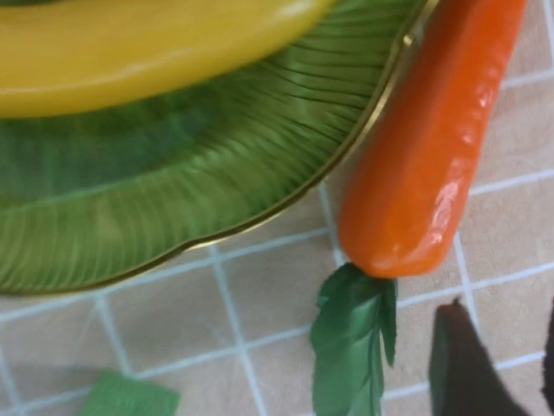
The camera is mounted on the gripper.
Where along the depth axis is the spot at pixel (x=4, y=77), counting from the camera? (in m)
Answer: around 0.159 m
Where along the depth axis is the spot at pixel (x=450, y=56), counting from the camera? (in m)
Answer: around 0.174 m
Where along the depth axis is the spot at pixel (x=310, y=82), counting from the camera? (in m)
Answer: around 0.186 m
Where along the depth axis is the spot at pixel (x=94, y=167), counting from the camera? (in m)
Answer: around 0.201 m
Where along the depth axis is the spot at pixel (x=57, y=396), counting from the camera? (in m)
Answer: around 0.229 m
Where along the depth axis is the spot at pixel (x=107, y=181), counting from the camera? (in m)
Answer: around 0.204 m
